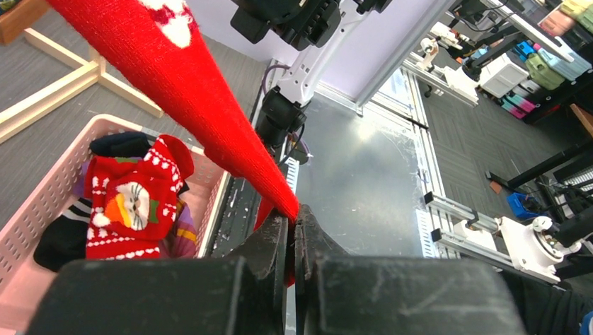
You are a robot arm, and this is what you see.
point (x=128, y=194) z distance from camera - 0.393 m
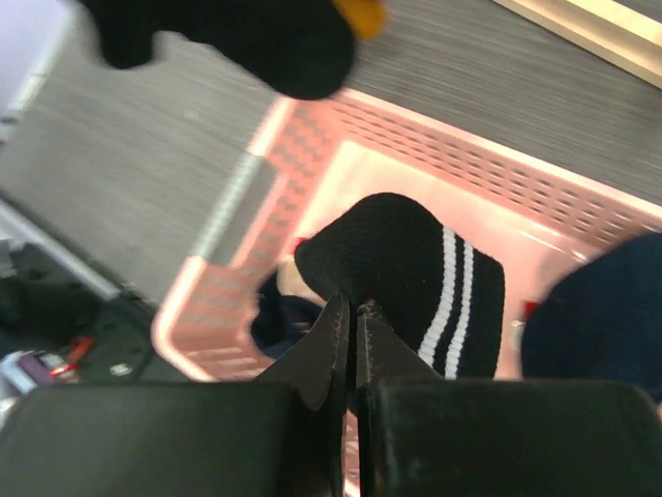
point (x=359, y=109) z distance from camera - 0.298 m
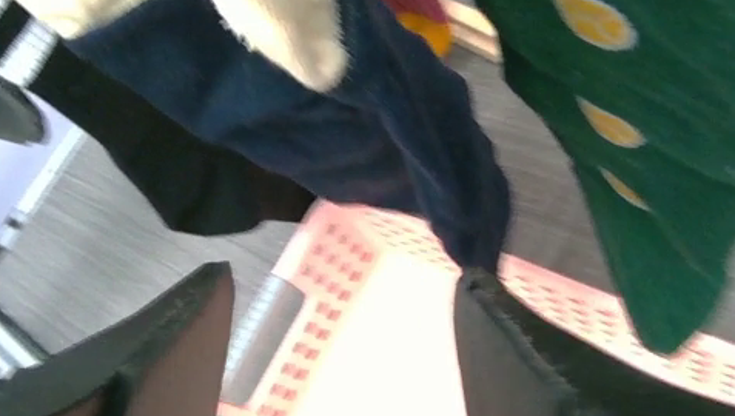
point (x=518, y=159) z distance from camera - 0.459 m
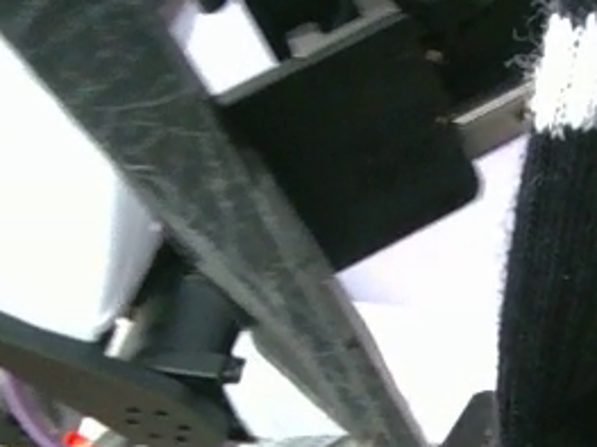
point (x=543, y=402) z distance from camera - 0.113 m
